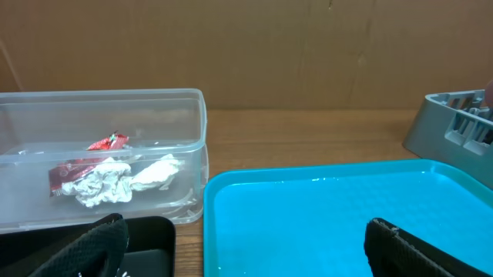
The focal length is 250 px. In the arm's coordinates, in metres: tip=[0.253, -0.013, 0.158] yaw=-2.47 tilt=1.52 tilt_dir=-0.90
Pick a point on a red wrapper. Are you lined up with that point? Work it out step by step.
Red wrapper: at (74, 168)
Where the gripper would land if lowered straight down: below the image
Error right in the image: about -0.182 m
Error up in the image: about 0.151 m
Image right, in the arm's axes = (cos(yaw), sin(yaw)) = (cos(-2.47), sin(-2.47)) = (-0.783, -0.622)
Image up, in the arm's axes = (-sin(yaw), cos(yaw)) = (0.622, -0.783)
Move = error right * image right + error up * image up = -0.182 * (-0.783, -0.622) + 0.151 * (0.622, -0.783) = (0.236, -0.005) m
Goal = tip + move = (0.253, -0.013) + (0.236, -0.005) = (0.489, -0.018) m
Length of the move = sqrt(0.236^2 + (-0.005)^2) = 0.236 m
Lined up (within 0.02 m)? 0.236 >= 0.02, so no
